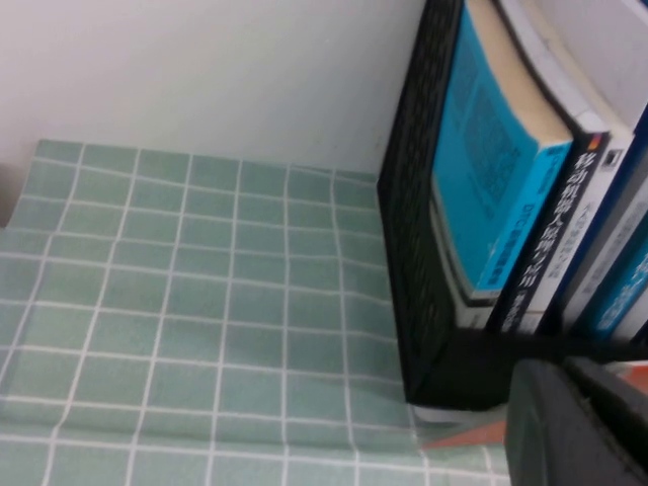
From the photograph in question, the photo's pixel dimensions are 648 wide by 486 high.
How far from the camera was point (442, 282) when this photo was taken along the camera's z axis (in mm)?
456

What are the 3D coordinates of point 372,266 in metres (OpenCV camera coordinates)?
(0.047, 0.018, 0.614)

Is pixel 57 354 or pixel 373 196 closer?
pixel 57 354

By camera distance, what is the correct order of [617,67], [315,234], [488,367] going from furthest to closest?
1. [315,234]
2. [488,367]
3. [617,67]

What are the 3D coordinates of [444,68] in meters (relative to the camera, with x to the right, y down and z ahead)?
(0.093, -0.140, 0.479)

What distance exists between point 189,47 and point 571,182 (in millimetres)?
405

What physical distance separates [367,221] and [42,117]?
0.354 metres

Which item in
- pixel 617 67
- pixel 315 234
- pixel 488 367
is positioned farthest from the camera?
pixel 315 234

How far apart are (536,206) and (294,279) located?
28.0 centimetres

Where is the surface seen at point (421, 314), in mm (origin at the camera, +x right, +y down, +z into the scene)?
(78, 53, 498)

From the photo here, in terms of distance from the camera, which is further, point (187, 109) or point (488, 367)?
point (187, 109)

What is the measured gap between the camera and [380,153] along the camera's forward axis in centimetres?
70.3

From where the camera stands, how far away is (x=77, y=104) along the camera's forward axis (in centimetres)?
63.3

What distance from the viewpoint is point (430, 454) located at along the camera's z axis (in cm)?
46.5

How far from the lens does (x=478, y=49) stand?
397mm

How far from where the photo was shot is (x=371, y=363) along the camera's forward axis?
0.525 metres

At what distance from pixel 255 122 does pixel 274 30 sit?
104mm

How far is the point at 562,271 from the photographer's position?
39.3 cm

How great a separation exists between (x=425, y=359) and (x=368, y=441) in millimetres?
76

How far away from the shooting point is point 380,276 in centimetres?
60.5

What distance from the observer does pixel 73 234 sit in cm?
57.2

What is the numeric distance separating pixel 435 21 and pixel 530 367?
0.467 metres

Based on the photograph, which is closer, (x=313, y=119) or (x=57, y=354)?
(x=57, y=354)
